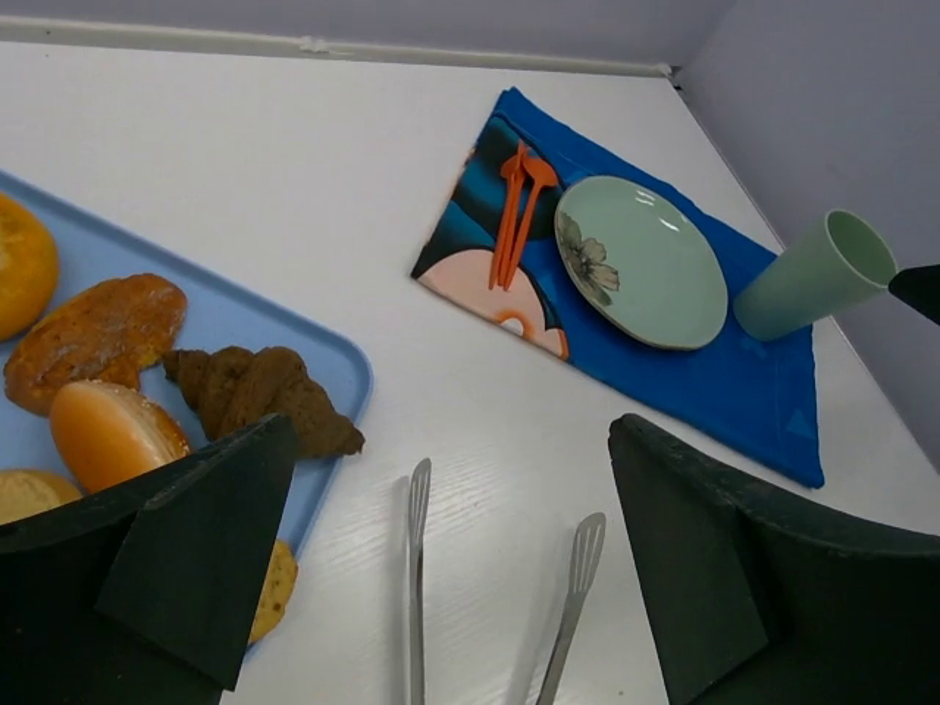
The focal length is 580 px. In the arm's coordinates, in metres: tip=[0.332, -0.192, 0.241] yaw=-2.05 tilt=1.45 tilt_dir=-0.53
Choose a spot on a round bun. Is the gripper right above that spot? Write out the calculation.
Round bun: at (110, 434)
Spot straight below the gripper: (312, 583)
Offset right in the picture ≈ -0.113 m
Offset up in the picture ≈ 0.052 m
Picture right, in the arm's axes = (cos(yaw), sin(yaw)) = (cos(-2.05), sin(-2.05)) = (-0.461, -0.887)
Picture up, in the arm's axes = (-sin(yaw), cos(yaw)) = (0.887, -0.461)
Move = offset right × picture right + offset up × picture up = -0.113 × (-0.461, -0.887) + 0.052 × (0.887, -0.461) = (0.098, 0.076) m
Goal = tip + move = (0.332, -0.192) + (0.098, 0.076) = (0.430, -0.116) m
Length of the move = √(0.098² + 0.076²) = 0.124 m
Lined up (within 0.02 m)? 0.124 ≥ 0.02, so no
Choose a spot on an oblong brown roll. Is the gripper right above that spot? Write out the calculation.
Oblong brown roll: at (94, 338)
Spot straight below the gripper: (312, 583)
Offset right in the picture ≈ -0.140 m
Offset up in the picture ≈ 0.112 m
Picture right, in the arm's axes = (cos(yaw), sin(yaw)) = (cos(-2.05), sin(-2.05)) = (-0.461, -0.887)
Picture up, in the arm's axes = (-sin(yaw), cos(yaw)) = (0.887, -0.461)
Move = offset right × picture right + offset up × picture up = -0.140 × (-0.461, -0.887) + 0.112 × (0.887, -0.461) = (0.164, 0.073) m
Goal = tip + move = (0.332, -0.192) + (0.164, 0.073) = (0.496, -0.119) m
Length of the move = √(0.164² + 0.073²) = 0.180 m
Lined up (within 0.02 m)? 0.180 ≥ 0.02, so no
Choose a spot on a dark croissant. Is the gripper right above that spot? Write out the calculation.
Dark croissant: at (265, 389)
Spot straight below the gripper: (312, 583)
Offset right in the picture ≈ -0.047 m
Offset up in the picture ≈ 0.087 m
Picture right, in the arm's axes = (cos(yaw), sin(yaw)) = (cos(-2.05), sin(-2.05)) = (-0.461, -0.887)
Picture up, in the arm's axes = (-sin(yaw), cos(yaw)) = (0.887, -0.461)
Move = offset right × picture right + offset up × picture up = -0.047 × (-0.461, -0.887) + 0.087 × (0.887, -0.461) = (0.099, 0.002) m
Goal = tip + move = (0.332, -0.192) + (0.099, 0.002) = (0.431, -0.190) m
Length of the move = √(0.099² + 0.002²) = 0.099 m
Lined up (within 0.02 m)? 0.099 ≥ 0.02, so no
